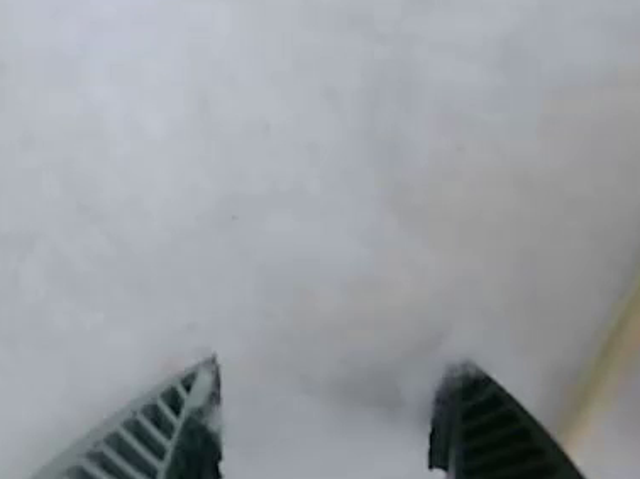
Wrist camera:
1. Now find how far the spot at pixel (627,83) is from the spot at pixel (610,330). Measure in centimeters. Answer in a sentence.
The segment joining the spot at pixel (610,330) and the spot at pixel (627,83) has a length of 3.9 centimeters.
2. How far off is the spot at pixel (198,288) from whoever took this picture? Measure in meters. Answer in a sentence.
The camera is separated from the spot at pixel (198,288) by 0.125 meters.
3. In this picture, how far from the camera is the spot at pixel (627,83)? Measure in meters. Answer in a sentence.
The camera is separated from the spot at pixel (627,83) by 0.120 meters.
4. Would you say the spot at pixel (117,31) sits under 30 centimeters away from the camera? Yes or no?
yes
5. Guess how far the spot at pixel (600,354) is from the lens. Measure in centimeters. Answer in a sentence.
The distance between the lens and the spot at pixel (600,354) is 12.9 centimeters.
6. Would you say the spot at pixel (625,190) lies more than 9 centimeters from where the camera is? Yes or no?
yes
